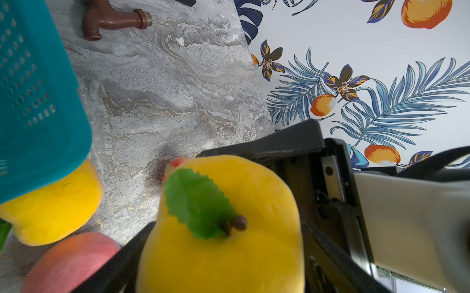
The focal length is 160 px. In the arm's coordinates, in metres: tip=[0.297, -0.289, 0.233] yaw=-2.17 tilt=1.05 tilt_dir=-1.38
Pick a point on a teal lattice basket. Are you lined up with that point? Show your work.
Teal lattice basket: pixel (44, 126)
Spot straight below the gripper: (111, 197)
Offset right in the picture ~ -0.075 m
Offset up in the picture ~ 0.071 m
Picture right, in the arm's axes = (cos(yaw), sin(yaw)) = (cos(-2.17), sin(-2.17)) = (-0.564, -0.826)
Picture up, in the arm's axes = (-sin(yaw), cos(yaw)) = (0.826, -0.564)
Move = offset right * picture right + offset up * picture up = -0.075 * (-0.564, -0.826) + 0.071 * (0.826, -0.564) = (0.101, 0.022) m
New position = tip + move = (0.297, -0.289) + (0.101, 0.022) = (0.398, -0.267) m
Distance to move = sqrt(0.101**2 + 0.022**2) = 0.103 m
Lined up (within 0.02 m)? 0.103 >= 0.02, so no
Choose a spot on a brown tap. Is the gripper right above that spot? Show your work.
Brown tap: pixel (101, 16)
Spot straight below the gripper: (111, 197)
Offset right in the picture ~ -0.044 m
Offset up in the picture ~ 0.229 m
Picture right, in the arm's axes = (cos(yaw), sin(yaw)) = (cos(-2.17), sin(-2.17)) = (-0.564, -0.826)
Picture up, in the arm's axes = (-sin(yaw), cos(yaw)) = (0.826, -0.564)
Move = offset right * picture right + offset up * picture up = -0.044 * (-0.564, -0.826) + 0.229 * (0.826, -0.564) = (0.214, -0.093) m
New position = tip + move = (0.297, -0.289) + (0.214, -0.093) = (0.511, -0.382) m
Distance to move = sqrt(0.214**2 + (-0.093)**2) = 0.233 m
Lined up (within 0.02 m)? 0.233 >= 0.02, so no
